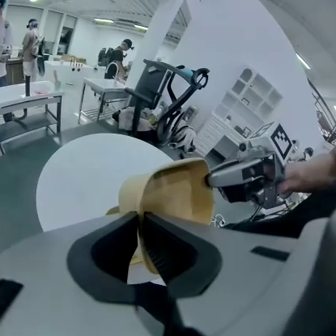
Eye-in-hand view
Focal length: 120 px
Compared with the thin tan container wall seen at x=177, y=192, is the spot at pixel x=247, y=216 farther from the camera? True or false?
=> True
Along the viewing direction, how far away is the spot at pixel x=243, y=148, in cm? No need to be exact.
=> Estimated at 28cm.
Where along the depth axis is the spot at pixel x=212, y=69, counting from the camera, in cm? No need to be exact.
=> 194cm.
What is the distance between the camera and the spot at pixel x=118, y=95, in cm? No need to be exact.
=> The spot at pixel x=118, y=95 sits about 152cm away.
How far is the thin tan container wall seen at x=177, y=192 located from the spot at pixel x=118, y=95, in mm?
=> My estimate is 1877mm.
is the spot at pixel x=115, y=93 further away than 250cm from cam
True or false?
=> False
